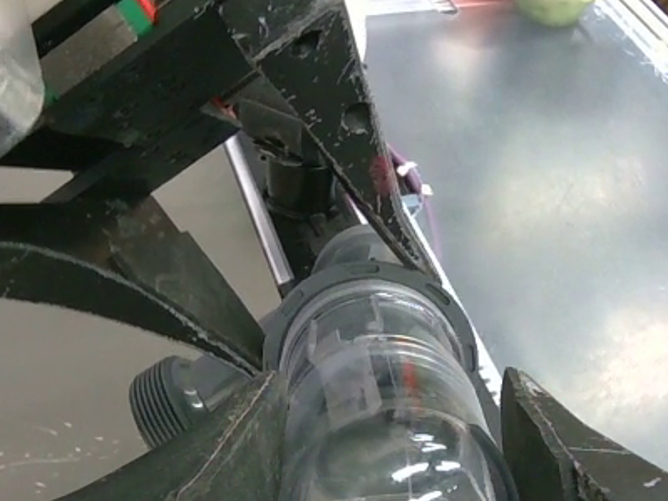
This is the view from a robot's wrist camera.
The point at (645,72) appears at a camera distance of 739 mm.
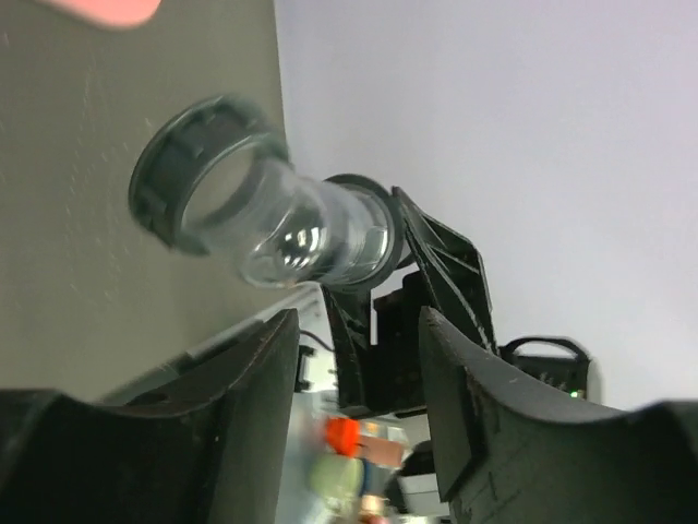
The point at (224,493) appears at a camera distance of 72 mm.
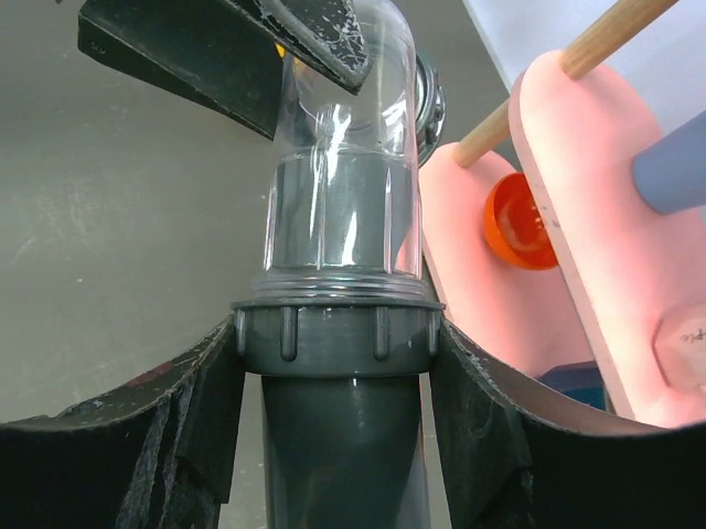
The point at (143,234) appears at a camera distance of 399 mm.
